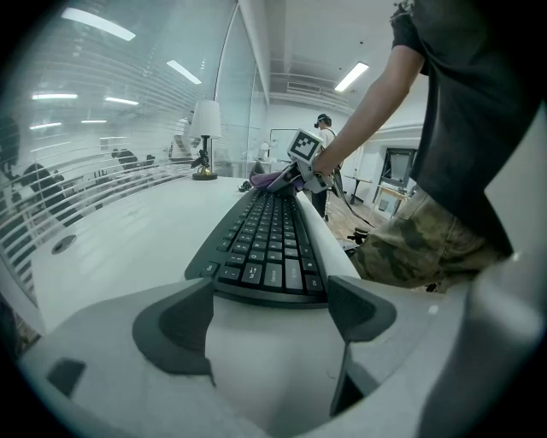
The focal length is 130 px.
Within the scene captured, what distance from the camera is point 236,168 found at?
60.92 inches

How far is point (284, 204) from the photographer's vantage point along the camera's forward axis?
29.8 centimetres

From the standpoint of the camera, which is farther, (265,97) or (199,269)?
(265,97)

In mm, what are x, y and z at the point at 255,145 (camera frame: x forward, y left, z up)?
(2448, 348, 1465)

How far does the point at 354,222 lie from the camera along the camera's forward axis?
7.125ft

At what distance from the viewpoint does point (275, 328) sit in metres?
0.085

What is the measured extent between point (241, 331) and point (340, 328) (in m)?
0.072

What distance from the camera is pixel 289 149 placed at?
0.281 metres

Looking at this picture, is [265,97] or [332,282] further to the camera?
[265,97]

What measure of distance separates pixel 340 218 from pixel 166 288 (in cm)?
259.5

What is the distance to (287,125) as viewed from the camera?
3349 mm

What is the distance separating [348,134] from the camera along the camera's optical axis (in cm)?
24.2

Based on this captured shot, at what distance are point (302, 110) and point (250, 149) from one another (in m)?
2.640

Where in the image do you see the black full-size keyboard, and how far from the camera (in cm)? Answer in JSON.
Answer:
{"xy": [263, 249], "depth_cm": 14.4}

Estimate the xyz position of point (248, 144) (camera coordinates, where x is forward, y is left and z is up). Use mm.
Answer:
(1844, 385, 1140)

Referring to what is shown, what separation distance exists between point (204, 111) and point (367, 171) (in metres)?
4.329

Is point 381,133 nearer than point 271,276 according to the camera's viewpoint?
No

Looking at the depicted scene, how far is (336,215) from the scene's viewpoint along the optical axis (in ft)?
7.934
